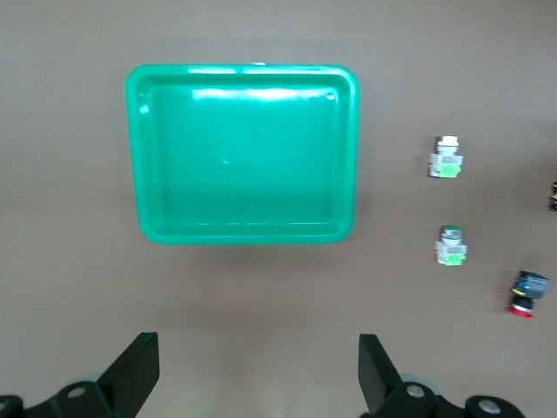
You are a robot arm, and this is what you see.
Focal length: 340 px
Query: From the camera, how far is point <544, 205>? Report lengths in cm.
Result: 56.5cm
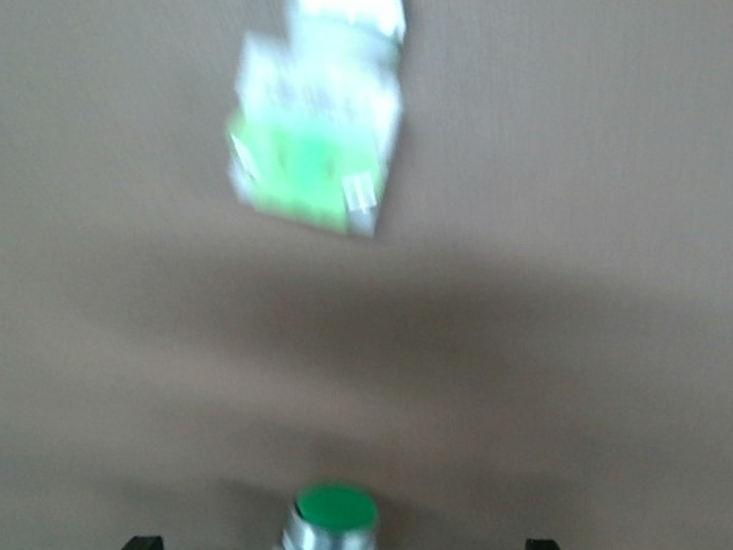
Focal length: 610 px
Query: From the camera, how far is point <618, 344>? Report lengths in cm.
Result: 18.2cm
